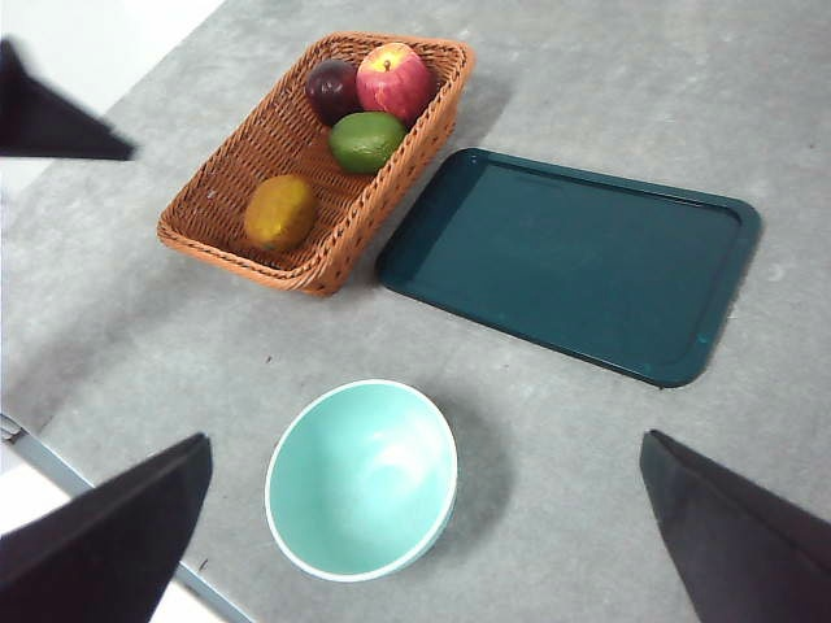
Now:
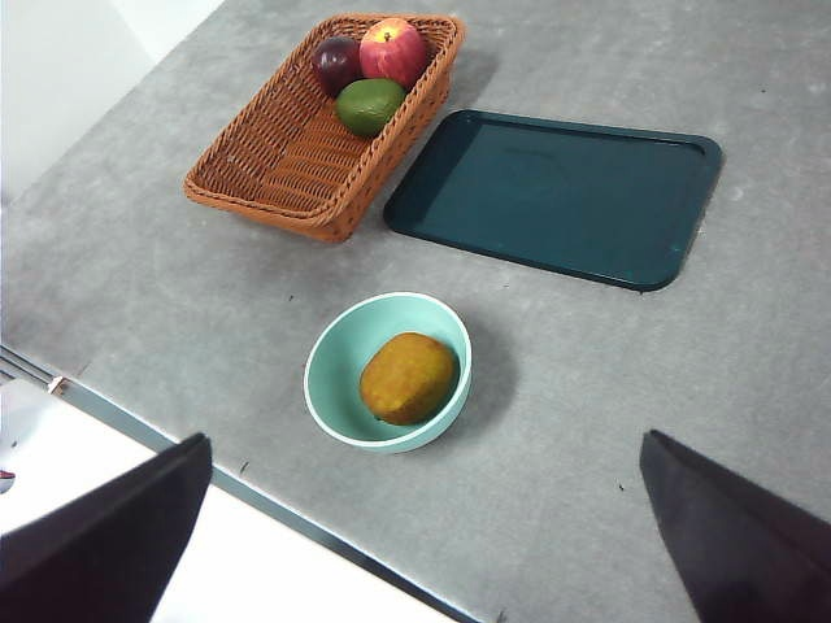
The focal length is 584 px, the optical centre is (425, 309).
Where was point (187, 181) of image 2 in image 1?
[161, 222]
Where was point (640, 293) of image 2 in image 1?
[660, 389]
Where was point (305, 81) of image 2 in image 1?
[298, 106]
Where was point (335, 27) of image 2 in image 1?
[333, 46]
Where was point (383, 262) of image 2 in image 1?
[372, 325]
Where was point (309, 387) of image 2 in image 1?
[271, 488]
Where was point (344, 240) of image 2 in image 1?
[331, 295]
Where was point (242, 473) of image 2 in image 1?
[200, 571]
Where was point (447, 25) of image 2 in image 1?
[454, 52]
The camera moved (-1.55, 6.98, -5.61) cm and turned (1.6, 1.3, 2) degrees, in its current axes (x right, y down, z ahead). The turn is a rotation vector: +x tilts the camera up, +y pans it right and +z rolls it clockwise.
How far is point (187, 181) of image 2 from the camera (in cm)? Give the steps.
Same point in image 1: (161, 222)
Lens distortion: small
With the camera's turn undone = (161, 222) rotated by (-1.6, -1.3, -2) degrees = (143, 247)
Disparity in y = 247 - 181 = 66 px
Pixels from centre = 247 - 309 = -62 px
Depth = (focal length · move down - pixels from centre · move ahead) / disparity = (584 · 6.98 - (-62) · (-5.61)) / 66 = (4076.32 - 347.82) / 66 = 3728.5 / 66 = 56.5 cm
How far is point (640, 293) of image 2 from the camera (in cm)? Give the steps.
Same point in image 1: (660, 389)
Lens distortion: small
With the camera's turn undone = (660, 389) rotated by (-1.6, -1.3, -2) degrees = (649, 397)
Disparity in y = 397 - 293 = 104 px
Pixels from centre = 397 - 309 = 88 px
Depth = (focal length · move down - pixels from centre · move ahead) / disparity = (584 · 6.98 - 88 · (-5.61)) / 104 = (4076.32 - (-493.68)) / 104 = 4570 / 104 = 43.9 cm
